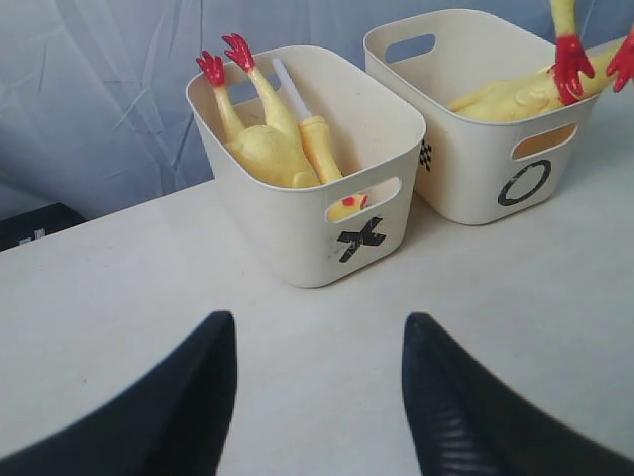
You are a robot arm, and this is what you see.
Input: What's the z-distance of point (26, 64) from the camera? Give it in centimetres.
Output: ~61.9 cm
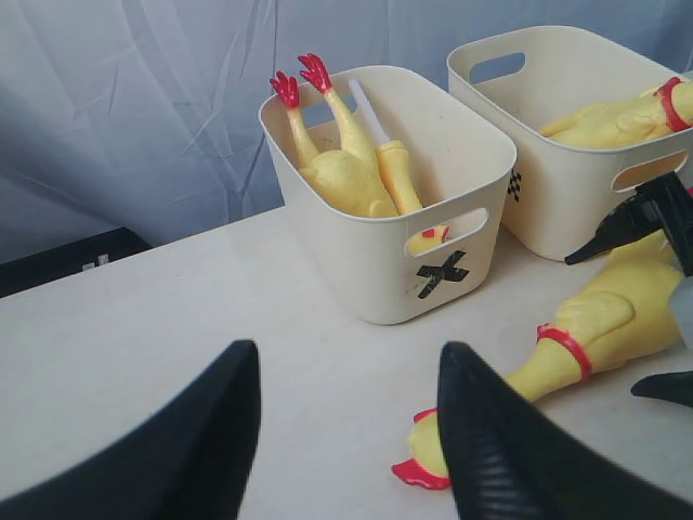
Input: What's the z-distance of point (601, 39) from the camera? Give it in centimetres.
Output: ~61.5 cm
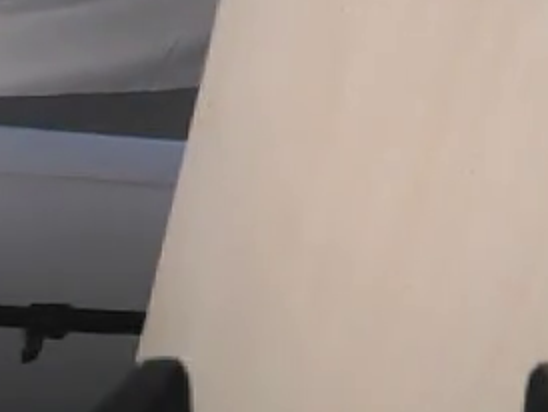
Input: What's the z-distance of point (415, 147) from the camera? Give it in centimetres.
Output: ~42.7 cm
